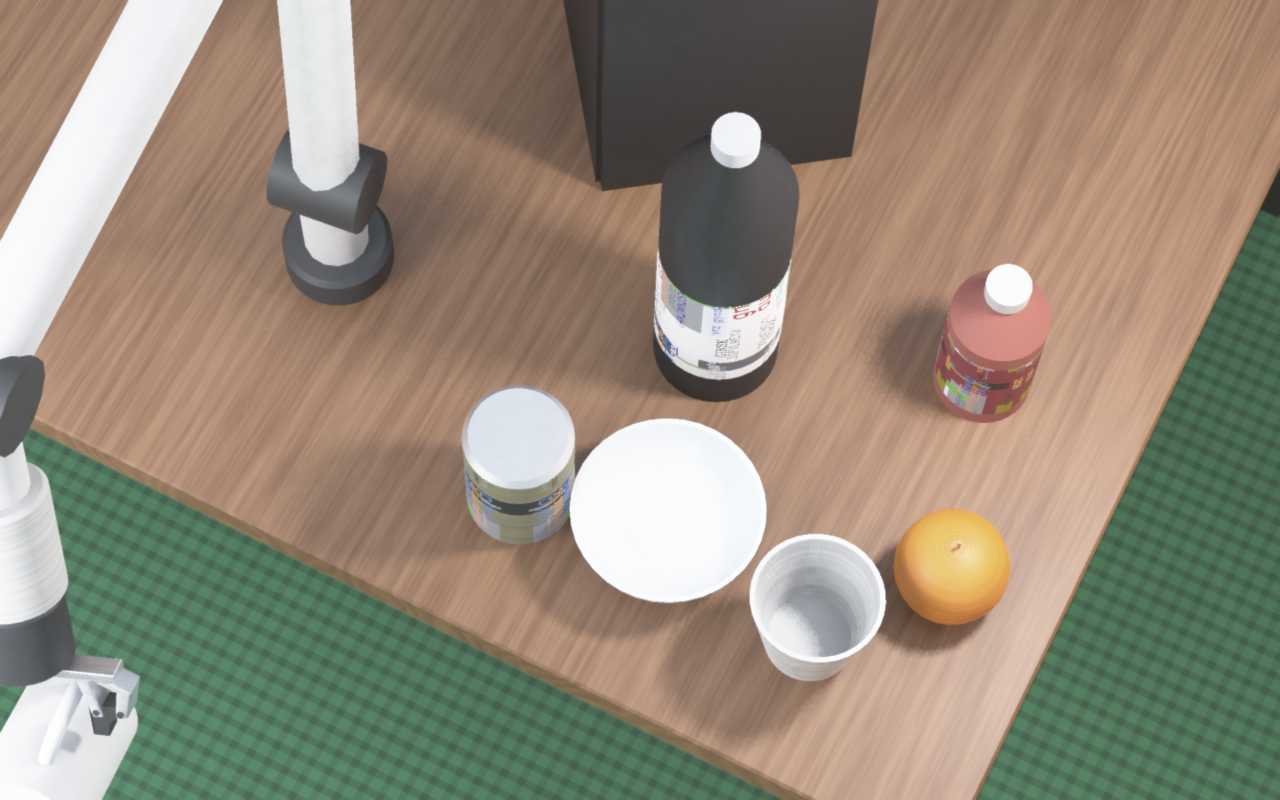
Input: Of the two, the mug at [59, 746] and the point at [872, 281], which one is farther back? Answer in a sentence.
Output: Of the mug at [59, 746] and the point at [872, 281], the more distant from the viewpoint is the point at [872, 281].
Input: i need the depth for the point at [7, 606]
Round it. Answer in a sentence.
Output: In this image, the depth of the point at [7, 606] is roughly 1.8 m.
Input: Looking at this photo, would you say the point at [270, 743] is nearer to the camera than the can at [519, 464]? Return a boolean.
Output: False
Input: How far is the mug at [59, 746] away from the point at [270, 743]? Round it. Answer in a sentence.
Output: Between the mug at [59, 746] and the point at [270, 743], the distance is 0.9 m.
